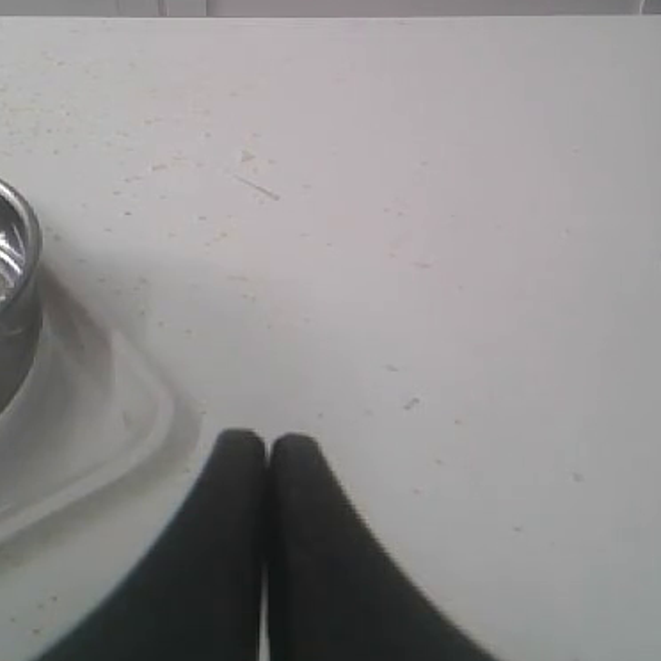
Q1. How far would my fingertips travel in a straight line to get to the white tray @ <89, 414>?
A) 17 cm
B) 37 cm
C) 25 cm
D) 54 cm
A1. C

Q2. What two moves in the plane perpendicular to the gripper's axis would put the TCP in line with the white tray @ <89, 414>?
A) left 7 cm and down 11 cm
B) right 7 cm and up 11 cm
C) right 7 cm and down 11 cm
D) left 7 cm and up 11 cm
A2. A

